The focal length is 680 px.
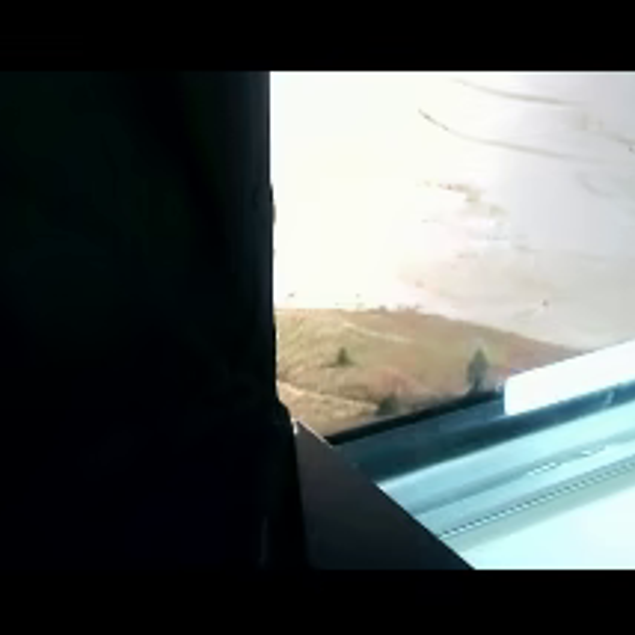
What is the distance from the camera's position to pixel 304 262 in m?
0.25

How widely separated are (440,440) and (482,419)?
0.02 m

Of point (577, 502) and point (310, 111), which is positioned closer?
point (310, 111)

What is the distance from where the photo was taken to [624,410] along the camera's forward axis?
361 mm

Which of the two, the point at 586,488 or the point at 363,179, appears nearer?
the point at 363,179

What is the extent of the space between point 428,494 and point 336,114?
174 millimetres

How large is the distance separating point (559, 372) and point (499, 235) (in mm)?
83

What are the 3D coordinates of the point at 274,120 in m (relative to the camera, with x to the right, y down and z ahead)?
(-0.015, -0.066, 0.232)

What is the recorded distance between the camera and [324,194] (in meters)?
0.25

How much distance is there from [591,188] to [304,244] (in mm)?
138

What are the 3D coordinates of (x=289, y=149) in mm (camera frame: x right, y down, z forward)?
(-10, -58, 238)

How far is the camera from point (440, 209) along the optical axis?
0.896 ft

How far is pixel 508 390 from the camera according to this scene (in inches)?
12.62

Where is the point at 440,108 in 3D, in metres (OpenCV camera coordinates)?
(0.045, -0.077, 0.260)

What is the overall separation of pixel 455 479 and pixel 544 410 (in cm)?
5.7

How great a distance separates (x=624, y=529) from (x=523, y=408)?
11.9 cm

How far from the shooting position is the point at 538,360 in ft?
1.06

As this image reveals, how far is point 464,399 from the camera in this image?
0.31m

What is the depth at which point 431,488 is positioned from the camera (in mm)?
314

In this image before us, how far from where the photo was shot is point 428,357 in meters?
0.29
